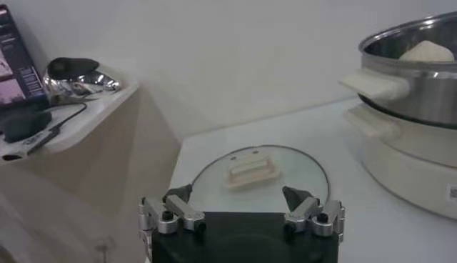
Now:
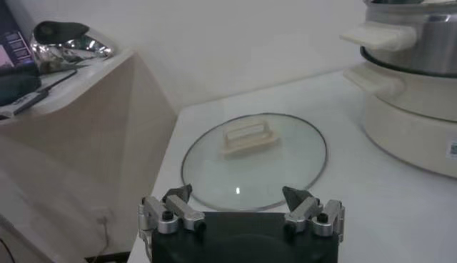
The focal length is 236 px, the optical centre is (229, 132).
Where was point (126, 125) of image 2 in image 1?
[130, 153]
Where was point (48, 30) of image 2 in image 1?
[60, 66]
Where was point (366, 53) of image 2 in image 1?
[364, 96]
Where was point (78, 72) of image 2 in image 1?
[87, 107]
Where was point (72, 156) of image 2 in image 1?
[75, 183]
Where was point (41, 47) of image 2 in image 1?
[52, 81]
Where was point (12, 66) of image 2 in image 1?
[24, 98]
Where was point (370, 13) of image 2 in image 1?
[366, 61]
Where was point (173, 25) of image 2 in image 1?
[178, 60]
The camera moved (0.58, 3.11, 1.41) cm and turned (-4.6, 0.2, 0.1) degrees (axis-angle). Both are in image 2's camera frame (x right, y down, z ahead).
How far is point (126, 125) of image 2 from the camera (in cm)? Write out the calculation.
Match in image 1: (130, 153)
Lens distortion: small
Corrected for the turn = (130, 153) rotated by (4.6, -0.2, -0.1) degrees = (129, 134)
Disparity in y = 134 - 125 = 9 px, too small to triangulate
Depth ~ 77.4 cm
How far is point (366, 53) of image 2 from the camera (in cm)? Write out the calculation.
Match in image 1: (364, 96)
Lens distortion: small
Corrected for the turn = (364, 96) rotated by (4.6, -0.2, -0.1) degrees = (365, 76)
Disparity in y = 76 - 53 = 23 px
Pixels from centre = 76 - 132 = -56 px
Depth = (focal length * move down - pixels from centre * move ahead) / disparity = (236 * 3.11 - (-56) * 1.41) / 23 = (733.96 - (-78.96)) / 23 = 812.92 / 23 = 35.3 cm
